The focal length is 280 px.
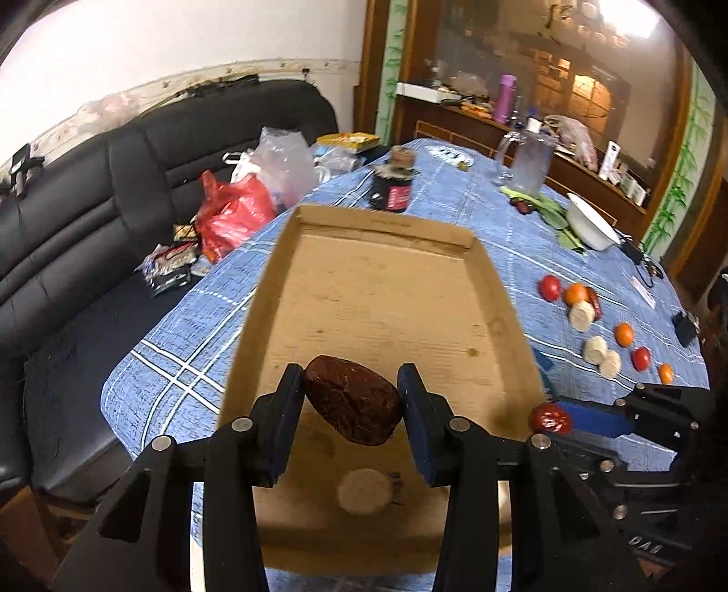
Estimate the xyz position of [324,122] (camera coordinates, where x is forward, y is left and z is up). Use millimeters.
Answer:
(1146, 125, 835)

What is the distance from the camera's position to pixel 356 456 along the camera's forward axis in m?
0.152

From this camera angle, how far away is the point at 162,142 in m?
0.675

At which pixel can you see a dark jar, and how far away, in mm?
(392, 191), 350 mm

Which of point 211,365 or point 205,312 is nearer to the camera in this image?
point 211,365

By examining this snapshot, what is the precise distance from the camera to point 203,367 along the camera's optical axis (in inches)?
6.86

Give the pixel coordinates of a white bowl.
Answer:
(589, 223)

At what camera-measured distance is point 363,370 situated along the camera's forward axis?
10.9 centimetres

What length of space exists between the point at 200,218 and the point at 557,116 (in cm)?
133.8

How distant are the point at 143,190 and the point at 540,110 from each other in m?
1.538

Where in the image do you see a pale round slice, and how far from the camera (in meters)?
(363, 491), 0.113 meters

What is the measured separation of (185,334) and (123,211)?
810mm

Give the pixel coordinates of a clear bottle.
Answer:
(530, 160)

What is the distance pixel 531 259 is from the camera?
0.332 m

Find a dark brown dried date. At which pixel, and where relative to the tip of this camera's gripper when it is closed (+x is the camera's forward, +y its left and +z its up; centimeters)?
(351, 400), offset (-3.2, -0.1, -0.3)

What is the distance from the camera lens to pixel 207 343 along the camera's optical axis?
19.0 centimetres

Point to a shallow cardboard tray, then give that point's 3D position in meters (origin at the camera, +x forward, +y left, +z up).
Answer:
[387, 310], at (0.241, -0.032, -0.010)

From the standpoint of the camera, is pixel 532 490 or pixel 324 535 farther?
pixel 324 535

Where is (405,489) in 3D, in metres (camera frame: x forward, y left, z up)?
(0.139, -0.033, -0.116)

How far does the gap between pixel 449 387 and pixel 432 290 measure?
0.345ft

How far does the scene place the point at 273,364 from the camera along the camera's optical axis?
0.624 feet

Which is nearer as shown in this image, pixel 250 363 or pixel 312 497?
pixel 312 497

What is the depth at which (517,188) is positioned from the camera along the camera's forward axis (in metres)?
0.475
